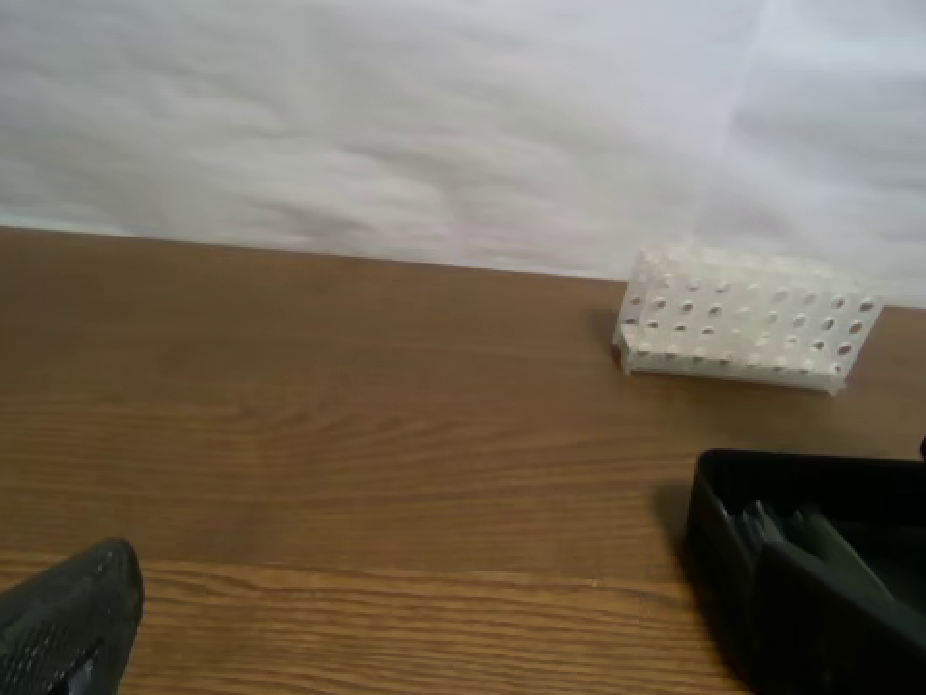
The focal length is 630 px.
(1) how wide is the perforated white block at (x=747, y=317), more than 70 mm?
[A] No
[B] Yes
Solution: B
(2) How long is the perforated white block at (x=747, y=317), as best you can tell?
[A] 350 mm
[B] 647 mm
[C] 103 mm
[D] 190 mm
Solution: D
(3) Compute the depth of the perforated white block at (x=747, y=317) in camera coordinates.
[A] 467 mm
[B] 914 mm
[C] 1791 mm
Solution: A
